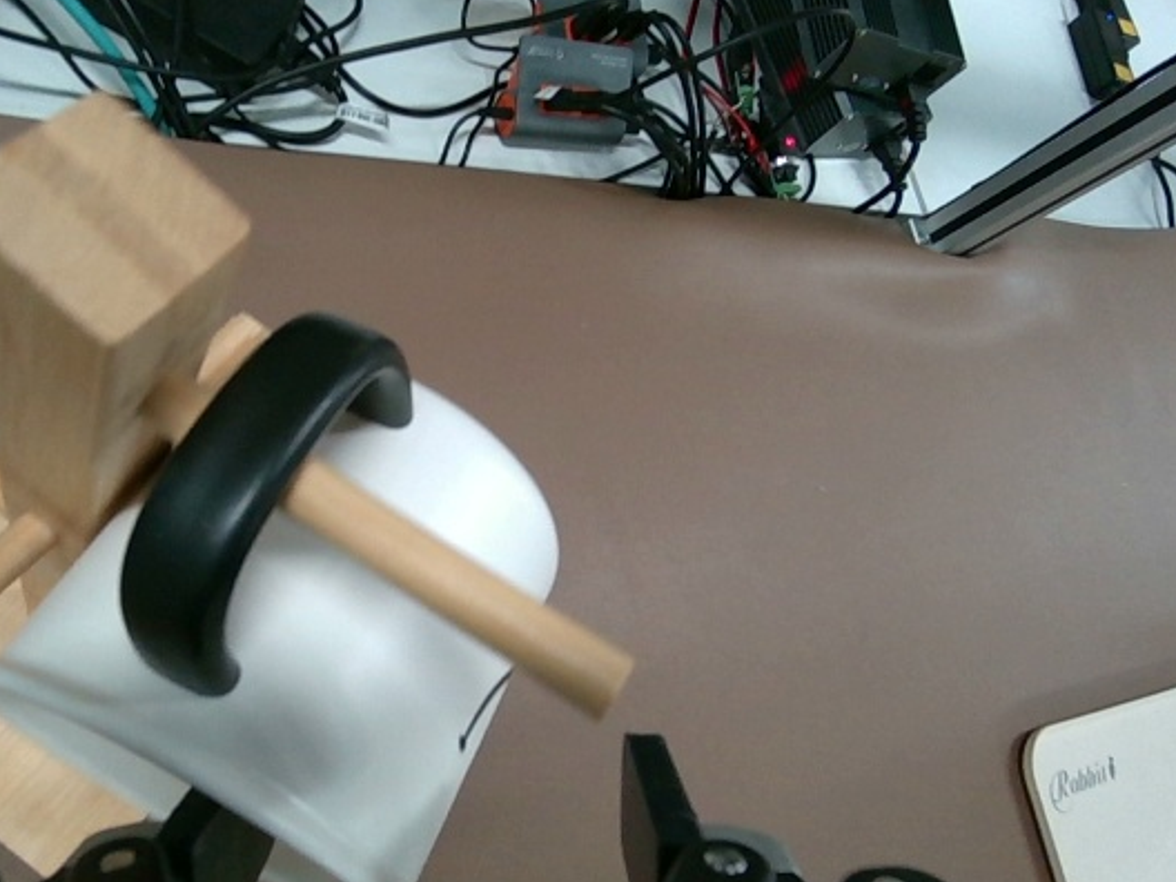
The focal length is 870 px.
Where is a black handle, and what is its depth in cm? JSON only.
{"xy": [321, 368], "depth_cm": 12.2}
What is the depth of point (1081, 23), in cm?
106.6
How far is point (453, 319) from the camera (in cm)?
53.0
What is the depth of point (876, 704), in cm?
58.4
